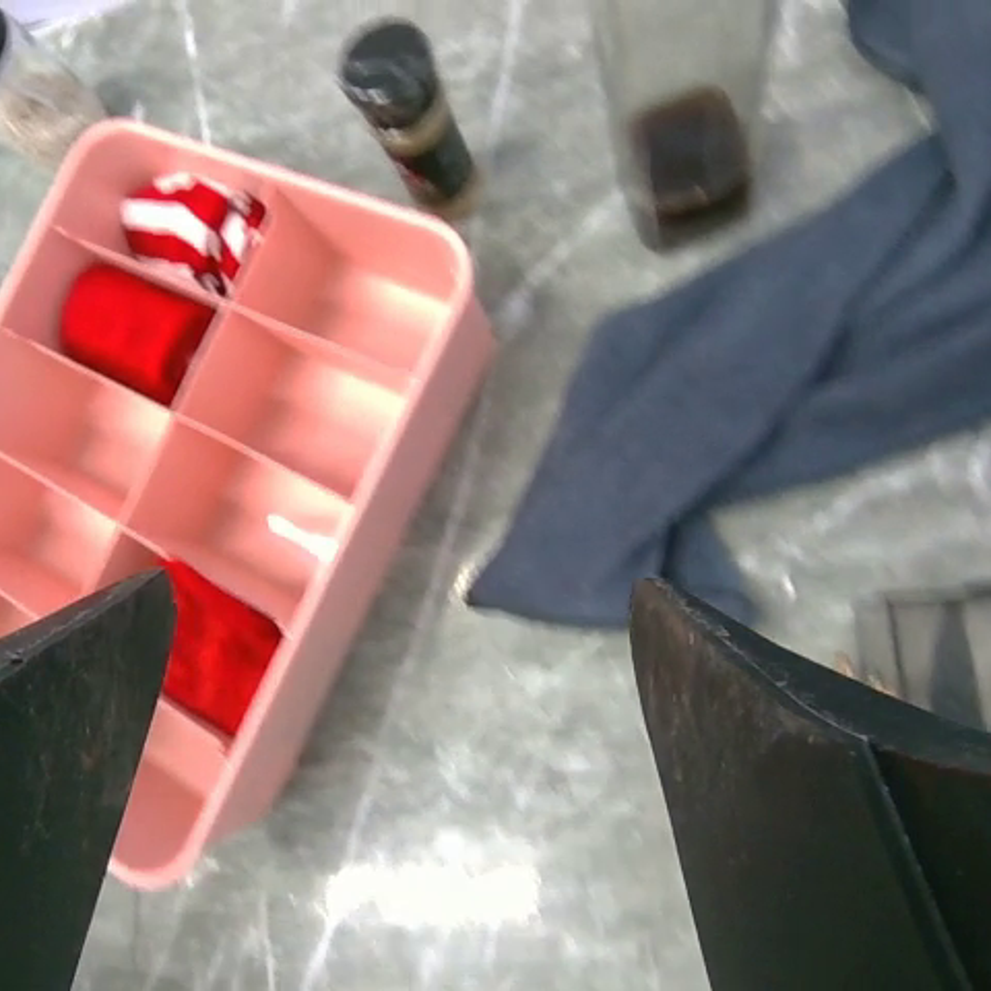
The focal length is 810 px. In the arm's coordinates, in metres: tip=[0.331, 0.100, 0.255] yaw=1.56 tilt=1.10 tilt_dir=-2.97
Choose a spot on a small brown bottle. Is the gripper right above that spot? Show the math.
Small brown bottle: pixel (389, 67)
Spot straight below the gripper: (585, 628)
Offset right in the image: about -0.059 m
Offset up in the image: about 0.227 m
Image right, in the arm's axes = (cos(yaw), sin(yaw)) = (cos(1.56), sin(1.56)) = (0.011, 1.000)
Image up, in the arm's axes = (-sin(yaw), cos(yaw)) = (-1.000, 0.011)
Move = offset right * image right + offset up * image up = -0.059 * (0.011, 1.000) + 0.227 * (-1.000, 0.011) = (-0.228, -0.057) m
Target = tip + move = (0.331, 0.100) + (-0.228, -0.057) = (0.103, 0.043) m
Length of the move = sqrt((-0.228)^2 + (-0.057)^2) = 0.235 m
Lined up (within 0.02 m)? 0.235 >= 0.02, so no
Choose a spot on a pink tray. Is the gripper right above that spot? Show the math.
Pink tray: pixel (265, 401)
Spot straight below the gripper: (585, 628)
Offset right in the image: about -0.172 m
Offset up in the image: about 0.123 m
Image right, in the arm's axes = (cos(yaw), sin(yaw)) = (cos(1.56), sin(1.56)) = (0.011, 1.000)
Image up, in the arm's axes = (-sin(yaw), cos(yaw)) = (-1.000, 0.011)
Move = offset right * image right + offset up * image up = -0.172 * (0.011, 1.000) + 0.123 * (-1.000, 0.011) = (-0.125, -0.171) m
Target = tip + move = (0.331, 0.100) + (-0.125, -0.171) = (0.206, -0.071) m
Length of the move = sqrt((-0.125)^2 + (-0.171)^2) = 0.212 m
Lined up (within 0.02 m)? 0.212 >= 0.02, so no
